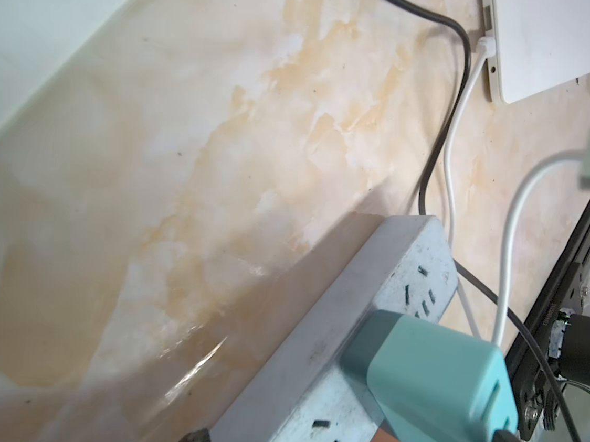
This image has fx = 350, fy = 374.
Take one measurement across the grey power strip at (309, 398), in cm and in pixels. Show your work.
Real size ≈ 4.9 cm
Edges: (261, 370), (373, 436)
Apparent size = √((373 - 261)² + (436 - 370)²) = 130 px
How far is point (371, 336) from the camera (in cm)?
12.2
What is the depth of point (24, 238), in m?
0.081
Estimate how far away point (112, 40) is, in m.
0.089
